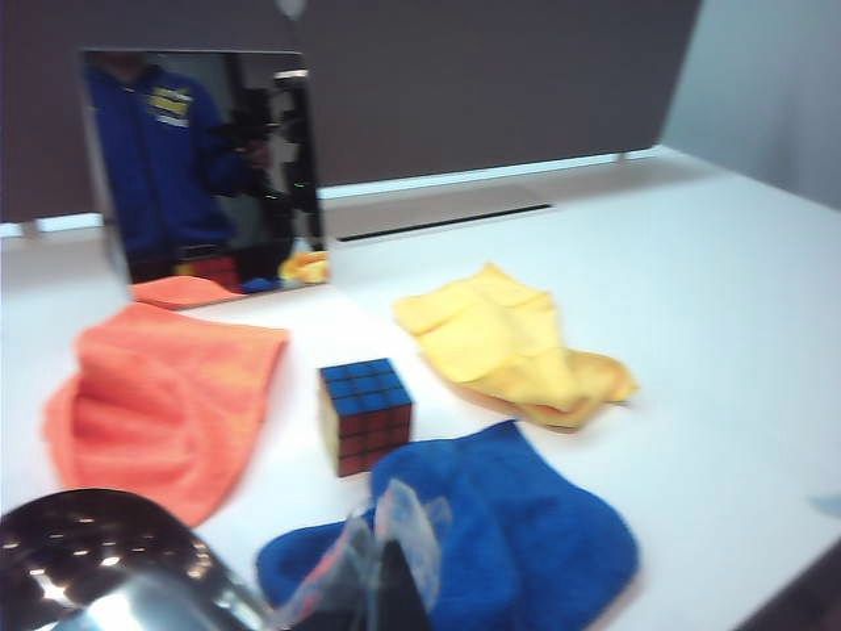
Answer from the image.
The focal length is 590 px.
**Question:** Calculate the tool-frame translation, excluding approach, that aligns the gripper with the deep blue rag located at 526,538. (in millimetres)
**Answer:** Right: 69 mm / down: 236 mm

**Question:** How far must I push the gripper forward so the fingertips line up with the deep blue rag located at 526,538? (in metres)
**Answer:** 0.207 m

